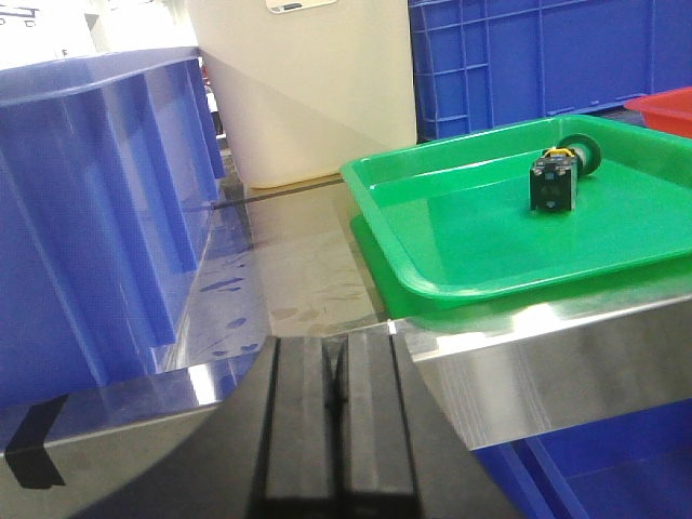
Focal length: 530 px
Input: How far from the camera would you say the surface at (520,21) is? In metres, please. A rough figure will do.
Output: 0.61 metres
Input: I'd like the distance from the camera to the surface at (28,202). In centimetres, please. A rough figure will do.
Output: 24 centimetres
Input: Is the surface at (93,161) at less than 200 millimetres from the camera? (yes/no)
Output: no
